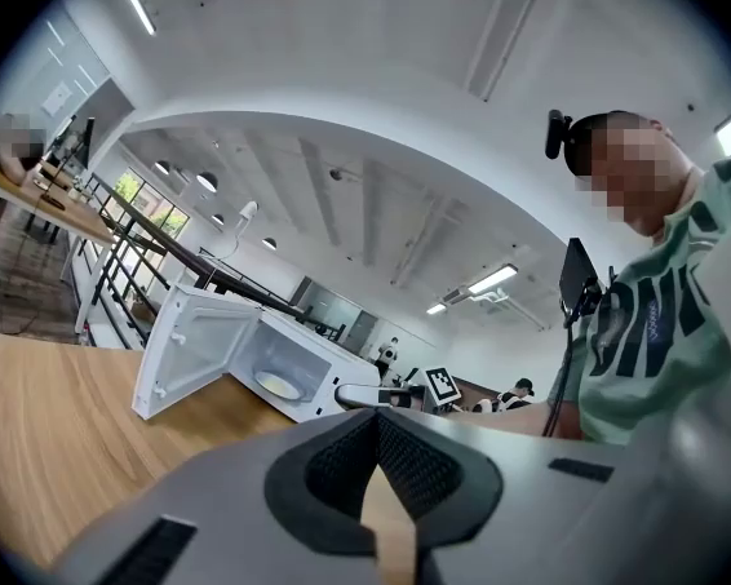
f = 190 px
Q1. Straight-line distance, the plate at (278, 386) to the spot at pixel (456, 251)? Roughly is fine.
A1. Approximately 3.9m

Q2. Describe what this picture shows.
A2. A wide-angle view over a gripper shows an open white microwave on a wooden table, with a man in a light green shirt standing on the right in a large white room.

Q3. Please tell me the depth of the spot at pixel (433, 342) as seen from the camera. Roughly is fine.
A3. Approximately 5.6m

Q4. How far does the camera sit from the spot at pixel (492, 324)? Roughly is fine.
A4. Approximately 4.5m

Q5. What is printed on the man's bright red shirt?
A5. The shirt is light green, with dark lettering.

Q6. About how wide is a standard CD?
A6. About 12 centimetres

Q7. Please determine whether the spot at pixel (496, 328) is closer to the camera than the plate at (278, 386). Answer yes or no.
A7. No

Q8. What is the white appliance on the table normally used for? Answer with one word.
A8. Heating

